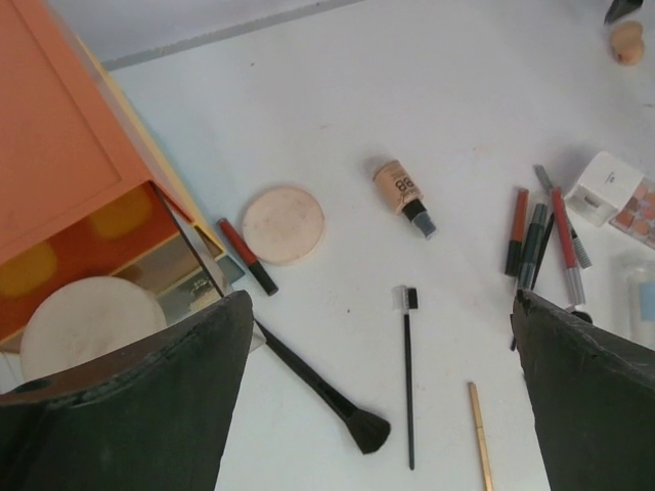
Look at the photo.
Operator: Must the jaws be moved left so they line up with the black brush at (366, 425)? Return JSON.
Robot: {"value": true}
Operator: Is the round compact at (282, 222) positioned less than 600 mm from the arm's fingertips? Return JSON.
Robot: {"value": true}
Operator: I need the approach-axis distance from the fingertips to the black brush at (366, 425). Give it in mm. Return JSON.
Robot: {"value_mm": 53}
